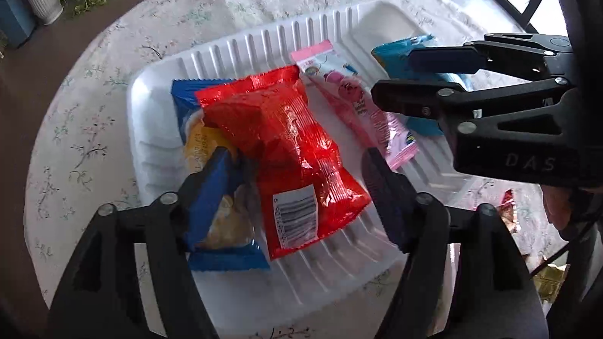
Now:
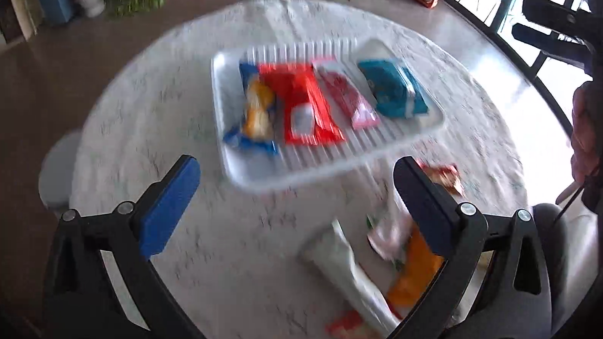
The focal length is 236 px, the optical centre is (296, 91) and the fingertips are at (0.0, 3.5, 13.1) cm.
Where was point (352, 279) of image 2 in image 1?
out of view
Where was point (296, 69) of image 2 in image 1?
[267, 82]
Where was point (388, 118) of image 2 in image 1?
[427, 138]
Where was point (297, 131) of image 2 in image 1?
[292, 240]
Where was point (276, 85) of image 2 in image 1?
[235, 132]
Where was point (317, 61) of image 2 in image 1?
[303, 55]
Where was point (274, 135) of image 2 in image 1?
[252, 229]
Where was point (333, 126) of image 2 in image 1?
[350, 185]
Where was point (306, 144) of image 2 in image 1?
[309, 244]
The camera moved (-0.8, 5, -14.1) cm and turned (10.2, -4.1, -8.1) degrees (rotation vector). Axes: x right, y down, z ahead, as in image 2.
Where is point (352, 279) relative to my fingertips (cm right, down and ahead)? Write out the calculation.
Match in image 1: out of view, so can't triangulate
Depth: about 13.4 cm
Right of the camera: about 4.4 cm
Down from the camera: about 14.5 cm
Offset = (right, down, depth) - fingertips = (4.4, 14.5, 13.4) - (0.0, 3.5, 13.1) = (4.4, 11.0, 0.3) cm
Is that point where the fingertips would close? no
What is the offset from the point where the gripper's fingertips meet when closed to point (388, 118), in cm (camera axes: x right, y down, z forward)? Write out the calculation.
Match in image 1: (427, 138)
Lens distortion: large, but it mostly cancels out here
With the camera's turn undone = (427, 138) rotated by (-10.2, 4.1, 8.1) degrees = (447, 209)
Parallax in y = 209 - 118 = 91 px
Pixels from centre = 209 - 91 = 118 px
Depth = (focal length * move down - pixels from centre * move ahead) / parallax = (236 * 5 - 118 * (-14.1)) / 91 = (1180 - (-1663.8)) / 91 = 2843.8 / 91 = 31.3 cm
Right of the camera: about 12.9 cm
Down from the camera: about 3.8 cm
Offset = (right, down, depth) - fingertips = (12.9, 3.8, 31.3) - (0.0, 3.5, 13.1) = (12.9, 0.3, 18.2) cm
Is that point where the fingertips would close? no
